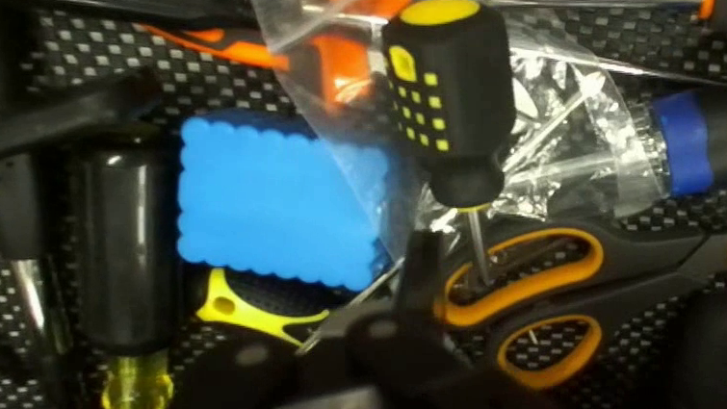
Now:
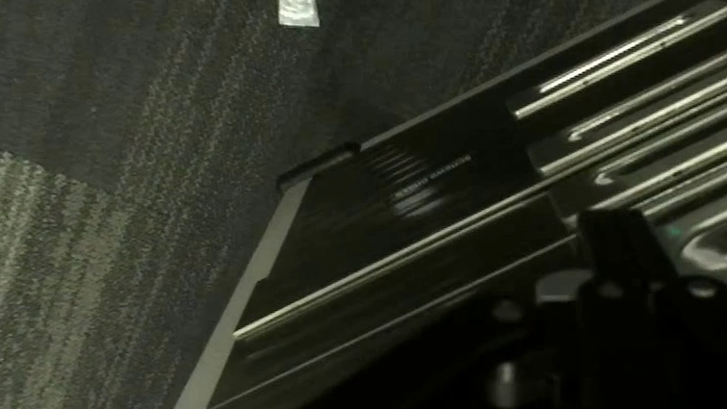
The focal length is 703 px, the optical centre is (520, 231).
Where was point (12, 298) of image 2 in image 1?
out of view
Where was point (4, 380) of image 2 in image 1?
out of view
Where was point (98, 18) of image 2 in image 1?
out of view
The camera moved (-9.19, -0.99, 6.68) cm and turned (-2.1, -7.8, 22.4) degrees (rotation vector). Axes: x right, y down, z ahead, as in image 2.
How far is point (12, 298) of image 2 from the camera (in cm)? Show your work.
Match in image 1: out of view, so can't triangulate
Depth by eye ≈ 94.5 cm
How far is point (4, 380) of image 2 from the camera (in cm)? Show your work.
Match in image 1: out of view, so can't triangulate
Depth by eye ≈ 99.3 cm
